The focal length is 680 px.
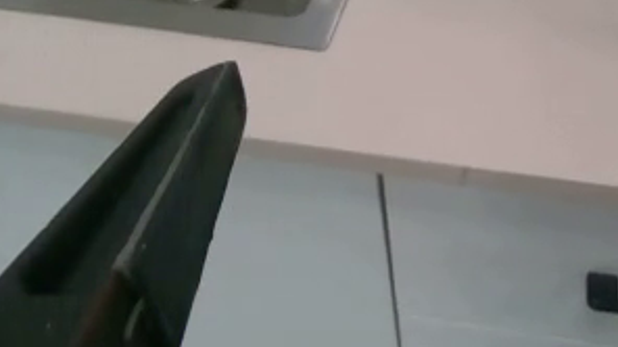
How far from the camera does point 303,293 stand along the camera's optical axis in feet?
1.766

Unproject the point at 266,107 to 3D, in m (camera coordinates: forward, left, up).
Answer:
(0.386, 0.022, 0.037)

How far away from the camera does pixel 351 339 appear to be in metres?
0.598

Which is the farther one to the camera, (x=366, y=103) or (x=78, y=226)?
(x=366, y=103)

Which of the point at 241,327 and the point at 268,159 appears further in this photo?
the point at 241,327

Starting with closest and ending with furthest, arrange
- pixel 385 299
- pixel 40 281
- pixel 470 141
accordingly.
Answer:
pixel 40 281 → pixel 470 141 → pixel 385 299

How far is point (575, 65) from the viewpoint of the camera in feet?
1.245

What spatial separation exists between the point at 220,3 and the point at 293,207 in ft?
0.968

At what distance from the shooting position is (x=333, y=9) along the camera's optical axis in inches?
16.64

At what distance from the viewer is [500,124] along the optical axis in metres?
0.362

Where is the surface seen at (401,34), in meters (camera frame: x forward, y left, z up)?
(0.408, -0.056, 0.084)

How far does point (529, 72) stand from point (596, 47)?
4.9 cm

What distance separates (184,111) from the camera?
115 mm

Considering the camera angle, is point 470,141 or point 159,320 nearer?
point 159,320

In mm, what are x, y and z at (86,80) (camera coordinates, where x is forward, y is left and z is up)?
(413, 122, 54)

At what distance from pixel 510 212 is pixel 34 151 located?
11.42 inches

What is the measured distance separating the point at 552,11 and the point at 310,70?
15.7cm

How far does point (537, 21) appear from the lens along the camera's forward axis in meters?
0.403

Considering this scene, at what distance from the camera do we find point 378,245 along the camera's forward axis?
44.7 cm

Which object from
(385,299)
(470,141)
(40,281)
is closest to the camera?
(40,281)

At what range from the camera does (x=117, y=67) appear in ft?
1.363

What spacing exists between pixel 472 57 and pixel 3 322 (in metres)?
0.343

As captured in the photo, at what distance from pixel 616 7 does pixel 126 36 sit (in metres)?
0.303
